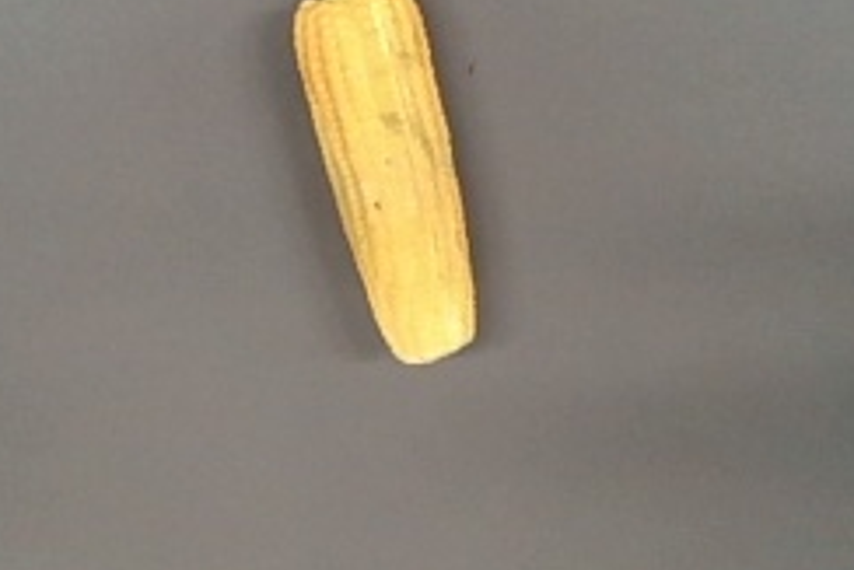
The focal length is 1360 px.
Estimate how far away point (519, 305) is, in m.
0.58
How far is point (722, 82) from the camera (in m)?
0.56
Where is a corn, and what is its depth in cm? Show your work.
Pixel: (362, 36)
Edge pixels: (335, 185), (451, 156)
Span in pixels = sqrt((451 - 335)^2 + (185 - 156)^2) = 120 px
Actual span ≈ 4.7 cm
Distance from the camera = focal length * actual span / span in pixels = 1360 * 4.7 / 120 = 53.3 cm
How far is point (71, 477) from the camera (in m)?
0.61
